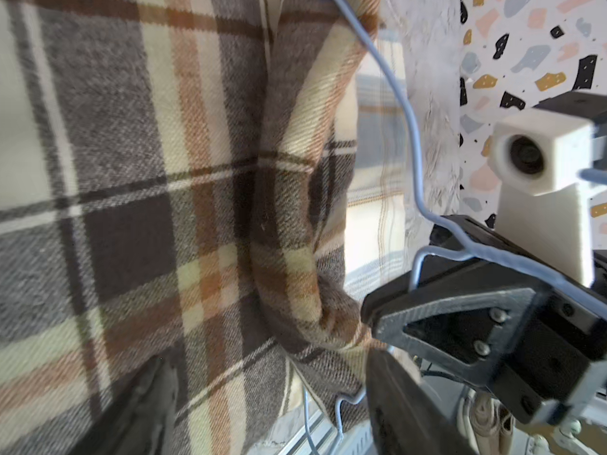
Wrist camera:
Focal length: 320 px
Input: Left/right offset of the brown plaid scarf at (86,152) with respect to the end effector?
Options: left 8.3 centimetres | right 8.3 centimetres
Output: left 8.3 centimetres
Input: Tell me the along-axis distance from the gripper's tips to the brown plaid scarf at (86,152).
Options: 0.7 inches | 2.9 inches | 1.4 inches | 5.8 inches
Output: 2.9 inches
